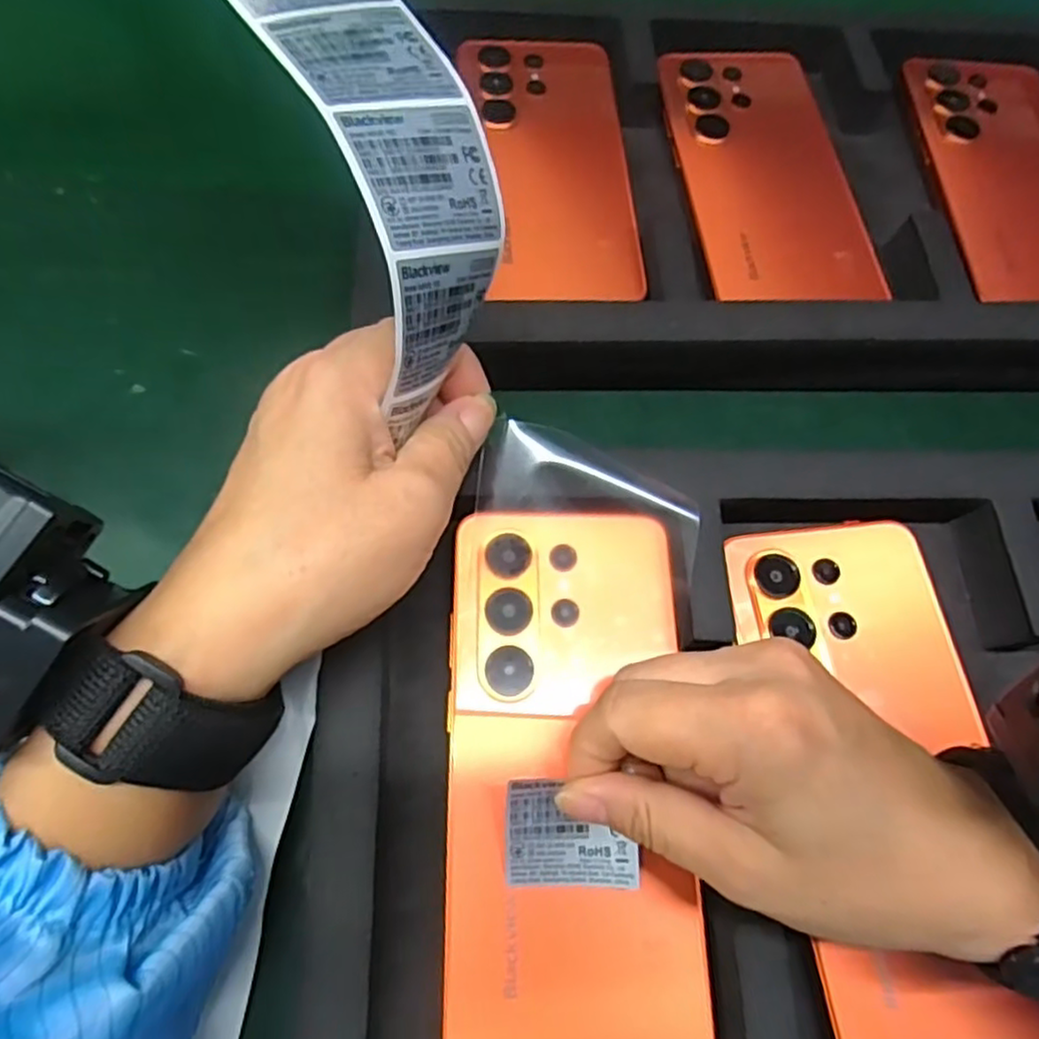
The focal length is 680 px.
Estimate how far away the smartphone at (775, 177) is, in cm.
31.8
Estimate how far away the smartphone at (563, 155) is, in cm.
31.4
